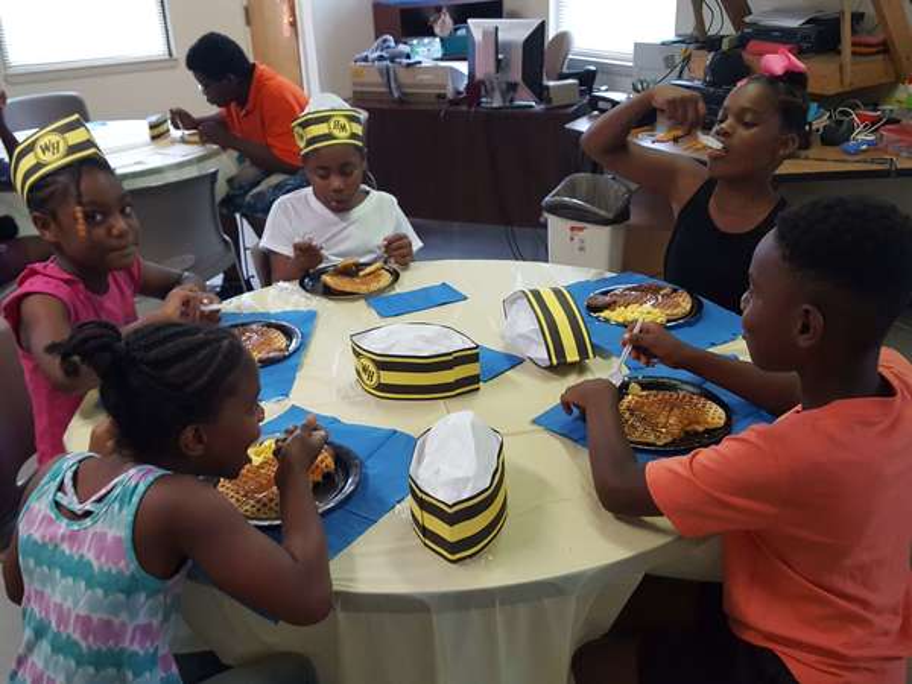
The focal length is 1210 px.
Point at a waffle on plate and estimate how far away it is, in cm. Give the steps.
Position in the image: (263, 481)
Endpoints: (228, 499), (333, 452)
Apparent size = sqrt((333 - 228)^2 + (499 - 452)^2) = 115 px
Real size ≈ 17.7 cm
Distance = focal length * real size / apparent size = 1210 * 17.7 / 115 = 186.2 cm
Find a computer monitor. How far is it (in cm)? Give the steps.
Position in the image: (508, 60)
Endpoints: (493, 20), (522, 101)
Apparent size = sqrt((522 - 493)^2 + (101 - 20)^2) = 86 px
Real size ≈ 32.0 cm
Distance = focal length * real size / apparent size = 1210 * 32.0 / 86 = 450.2 cm
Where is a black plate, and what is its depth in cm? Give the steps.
Position in the image: (671, 324)
Endpoints: (587, 298), (701, 312)
Apparent size = sqrt((701 - 587)^2 + (312 - 298)^2) = 115 px
Real size ≈ 22.2 cm
Distance = focal length * real size / apparent size = 1210 * 22.2 / 115 = 233.6 cm
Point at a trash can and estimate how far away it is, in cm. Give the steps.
Position in the image: (589, 221)
Endpoints: (581, 265), (596, 174)
Apparent size = sqrt((596 - 581)^2 + (265 - 174)^2) = 92 px
Real size ≈ 28.5 cm
Distance = focal length * real size / apparent size = 1210 * 28.5 / 92 = 374.8 cm
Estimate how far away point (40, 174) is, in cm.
224.3
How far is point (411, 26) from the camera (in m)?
6.00
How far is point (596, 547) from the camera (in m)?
1.75
